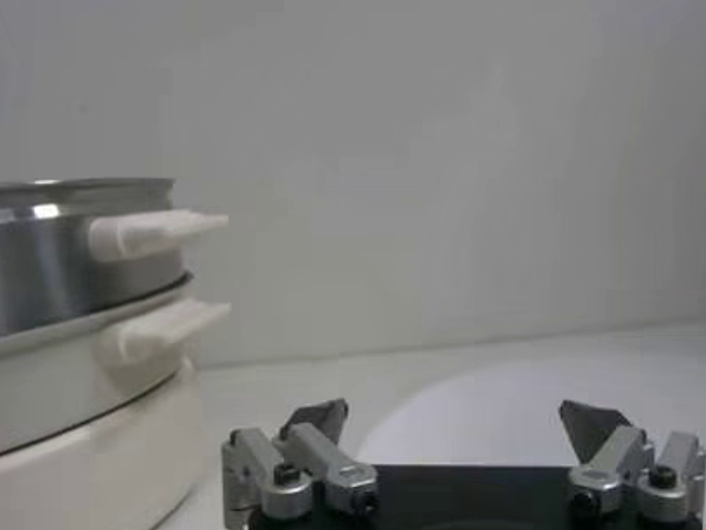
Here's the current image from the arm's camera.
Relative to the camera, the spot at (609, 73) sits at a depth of 629 millimeters.
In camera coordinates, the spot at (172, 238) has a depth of 356 millimeters.
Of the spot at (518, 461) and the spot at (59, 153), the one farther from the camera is the spot at (59, 153).
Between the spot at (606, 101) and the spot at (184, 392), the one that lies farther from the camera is the spot at (606, 101).
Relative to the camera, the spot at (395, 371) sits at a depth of 651 millimeters.
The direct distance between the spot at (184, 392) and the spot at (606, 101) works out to 540 millimeters.
